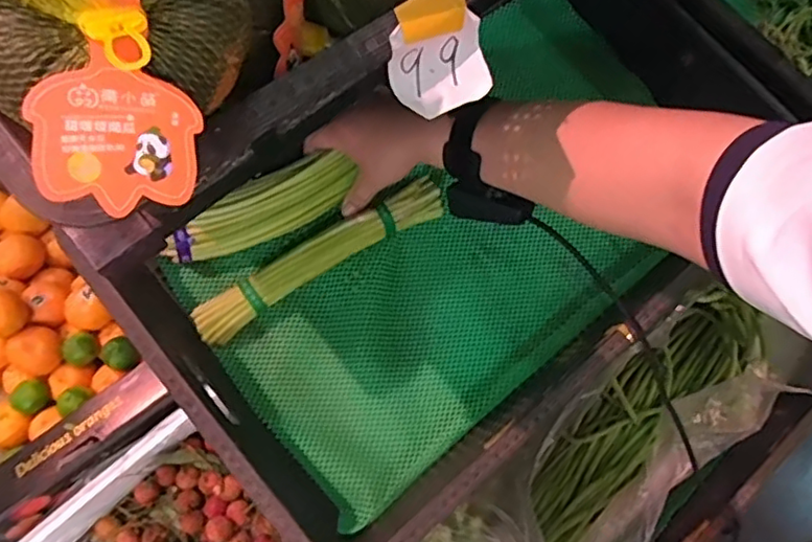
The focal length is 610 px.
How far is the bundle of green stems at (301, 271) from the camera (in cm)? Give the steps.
Endpoints: (198, 331), (440, 190)
True span ≈ 26.4 cm
Span in the image = sqrt((440 - 198)^2 + (331 - 190)^2) = 280 px
Depth = focal length * true span / span in the image = 610 * 26.4 / 280 = 57.5 cm
